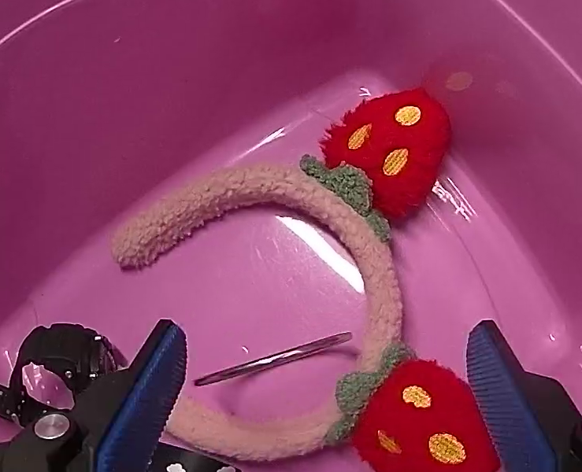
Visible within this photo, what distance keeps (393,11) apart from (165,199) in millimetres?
150

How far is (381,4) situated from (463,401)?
17.2 cm

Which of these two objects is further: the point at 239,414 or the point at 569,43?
the point at 239,414

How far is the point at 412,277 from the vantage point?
0.238m

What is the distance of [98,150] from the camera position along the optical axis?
0.216 m

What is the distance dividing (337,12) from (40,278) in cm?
22.3

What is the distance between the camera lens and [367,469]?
0.723 feet

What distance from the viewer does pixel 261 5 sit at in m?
0.190

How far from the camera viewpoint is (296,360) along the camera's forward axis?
0.780ft

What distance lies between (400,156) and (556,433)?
16.3cm

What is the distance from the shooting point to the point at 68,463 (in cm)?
6.6

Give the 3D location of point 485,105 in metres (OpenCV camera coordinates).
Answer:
(0.079, -0.053, 0.182)

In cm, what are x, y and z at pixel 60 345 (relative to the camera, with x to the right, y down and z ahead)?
(-11.0, 5.2, 20.8)

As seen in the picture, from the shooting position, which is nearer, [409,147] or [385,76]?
[409,147]

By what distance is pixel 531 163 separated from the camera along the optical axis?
17.8cm

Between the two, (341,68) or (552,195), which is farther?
(341,68)

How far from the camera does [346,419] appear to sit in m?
0.200

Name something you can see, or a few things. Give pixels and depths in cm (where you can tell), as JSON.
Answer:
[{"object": "thin metal ring", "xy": [273, 358]}, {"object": "headband", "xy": [379, 279], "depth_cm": 21.1}]
